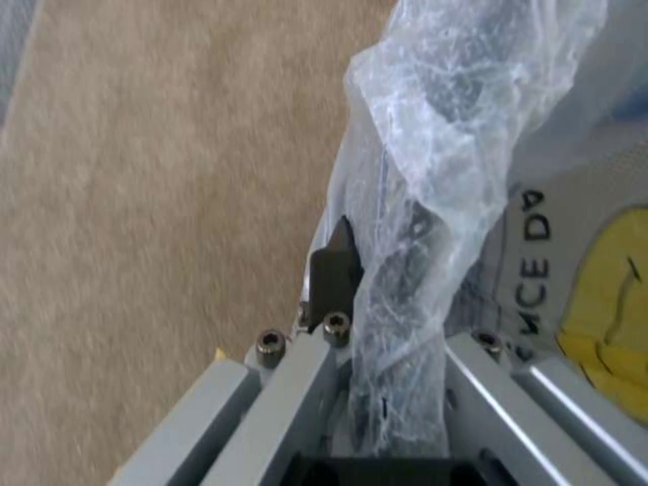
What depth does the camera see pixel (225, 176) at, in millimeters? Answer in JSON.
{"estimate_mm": 423}
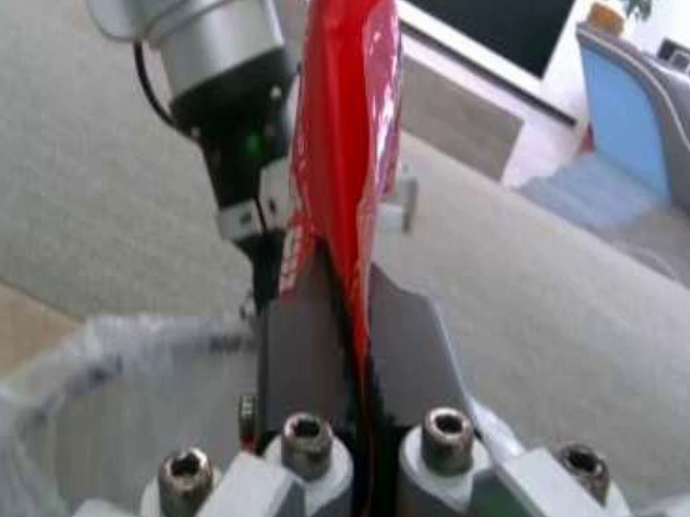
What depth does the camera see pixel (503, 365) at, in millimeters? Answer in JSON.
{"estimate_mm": 1556}
